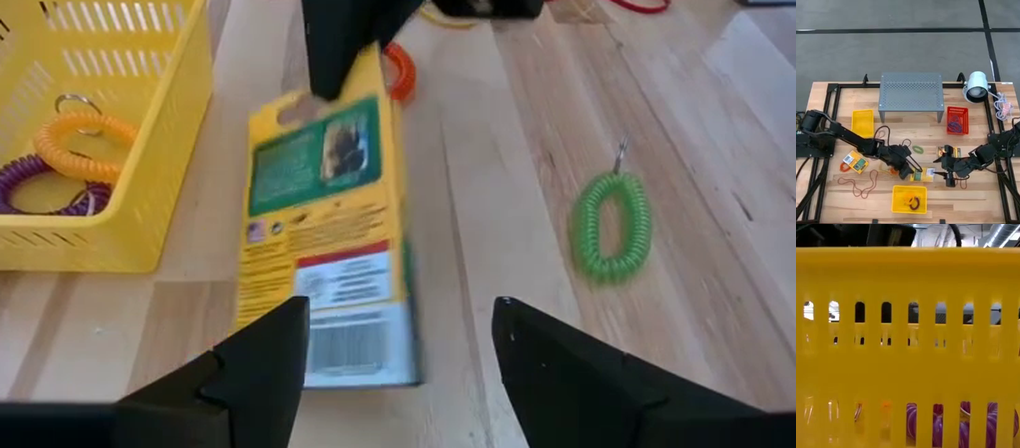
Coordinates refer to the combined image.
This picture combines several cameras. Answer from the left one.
Estimate how much forward motion is left before the fingertips draw even with the purple coil at [28, 184]. I need it in inches. Tell me briefly. Answer: 4.4 inches forward.
right of the claw: the purple coil at [28, 184]? True or false? Answer: False.
